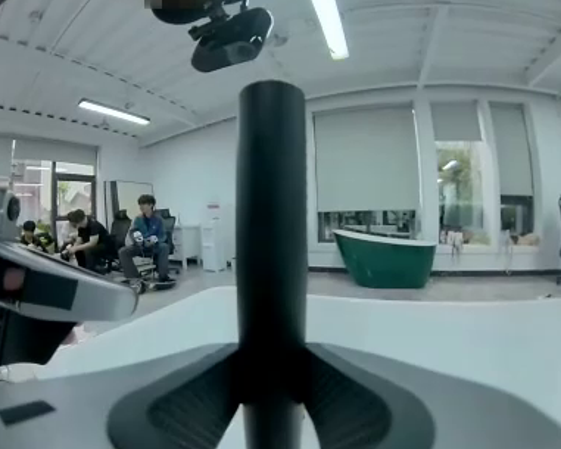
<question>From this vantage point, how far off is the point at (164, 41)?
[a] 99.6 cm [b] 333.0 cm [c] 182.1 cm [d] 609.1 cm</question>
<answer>c</answer>
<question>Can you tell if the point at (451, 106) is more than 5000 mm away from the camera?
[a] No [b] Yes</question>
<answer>a</answer>
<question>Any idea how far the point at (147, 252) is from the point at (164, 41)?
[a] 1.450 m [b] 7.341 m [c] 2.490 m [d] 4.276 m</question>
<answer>c</answer>
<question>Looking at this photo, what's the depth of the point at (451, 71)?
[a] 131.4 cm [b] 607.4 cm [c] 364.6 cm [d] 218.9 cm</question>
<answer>d</answer>
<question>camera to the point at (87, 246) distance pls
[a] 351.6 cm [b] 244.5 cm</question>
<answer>b</answer>
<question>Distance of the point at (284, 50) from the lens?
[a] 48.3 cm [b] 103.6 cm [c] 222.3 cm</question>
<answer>c</answer>
